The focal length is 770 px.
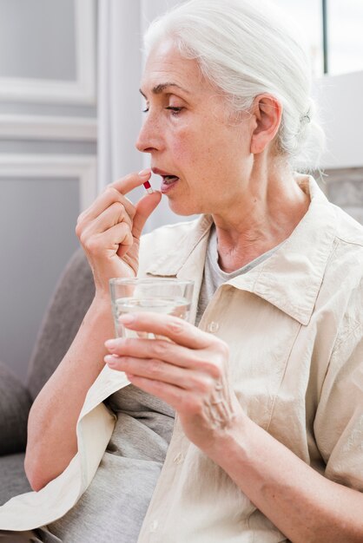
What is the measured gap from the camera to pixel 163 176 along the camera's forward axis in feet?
4.55

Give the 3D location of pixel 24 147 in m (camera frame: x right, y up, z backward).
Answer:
(-0.56, 0.45, -2.76)

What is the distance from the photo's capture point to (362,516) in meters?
1.14

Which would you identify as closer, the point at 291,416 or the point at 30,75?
the point at 291,416

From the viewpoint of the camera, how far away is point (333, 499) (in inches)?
44.5

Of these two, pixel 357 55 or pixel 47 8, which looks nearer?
pixel 357 55

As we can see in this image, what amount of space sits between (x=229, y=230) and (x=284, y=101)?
0.84 ft

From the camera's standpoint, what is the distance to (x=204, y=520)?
3.85ft

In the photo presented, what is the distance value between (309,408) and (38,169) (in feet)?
5.97

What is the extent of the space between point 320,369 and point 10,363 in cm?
183

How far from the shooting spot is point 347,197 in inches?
73.4

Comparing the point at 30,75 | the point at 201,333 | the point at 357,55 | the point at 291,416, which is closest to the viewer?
the point at 201,333

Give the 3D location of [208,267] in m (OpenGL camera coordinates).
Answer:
(0.05, 0.01, -1.47)

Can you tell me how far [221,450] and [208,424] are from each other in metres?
0.08

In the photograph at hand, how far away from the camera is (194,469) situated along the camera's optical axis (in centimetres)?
121

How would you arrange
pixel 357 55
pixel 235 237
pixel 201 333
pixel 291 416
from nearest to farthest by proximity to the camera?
pixel 201 333 < pixel 291 416 < pixel 235 237 < pixel 357 55

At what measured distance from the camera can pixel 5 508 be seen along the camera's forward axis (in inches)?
55.5

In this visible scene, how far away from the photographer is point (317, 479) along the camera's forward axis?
114 centimetres

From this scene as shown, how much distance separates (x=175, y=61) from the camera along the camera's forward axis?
132 cm

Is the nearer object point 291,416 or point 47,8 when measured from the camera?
point 291,416

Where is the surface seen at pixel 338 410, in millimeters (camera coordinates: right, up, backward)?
(241, -214, -1188)

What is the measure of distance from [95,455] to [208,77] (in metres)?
0.69

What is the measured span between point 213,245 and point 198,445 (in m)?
0.52
